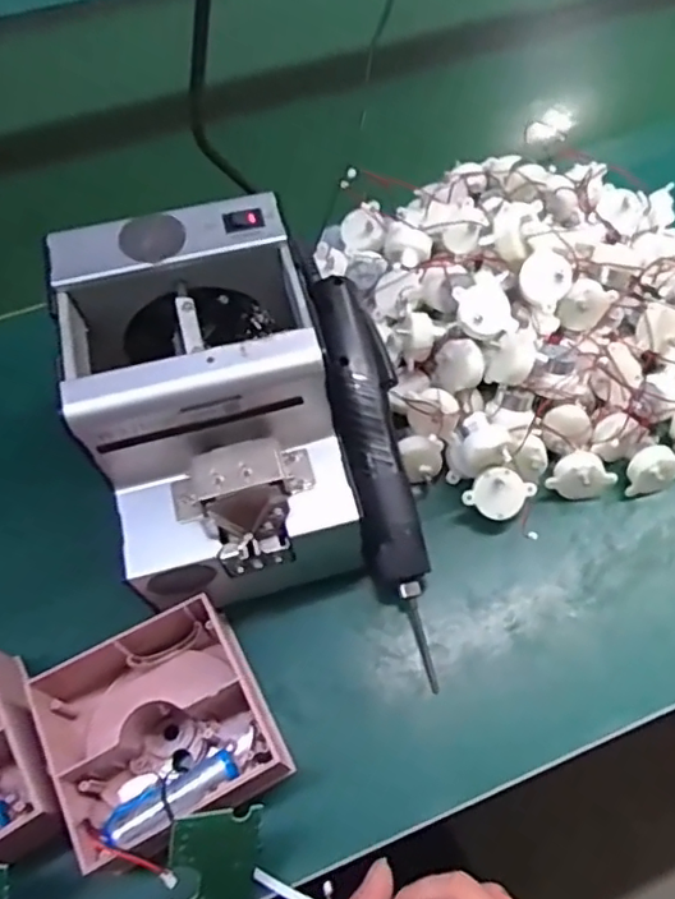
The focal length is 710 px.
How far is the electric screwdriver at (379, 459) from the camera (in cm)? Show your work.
Edge pixels: (358, 296), (432, 692)
True size across the line of sight ~ 24.5 cm
Apparent size = sqrt((432 - 358)**2 + (692 - 296)**2) = 403 px
Depth = focal length * true size / apparent size = 710 * 24.5 / 403 = 43.2 cm
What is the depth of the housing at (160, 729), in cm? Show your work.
Edge pixels: (54, 787), (259, 684)
True size across the line of sight ~ 12.4 cm
Apparent size = sqrt((259 - 54)**2 + (787 - 684)**2) = 229 px
Depth = focal length * true size / apparent size = 710 * 12.4 / 229 = 38.4 cm
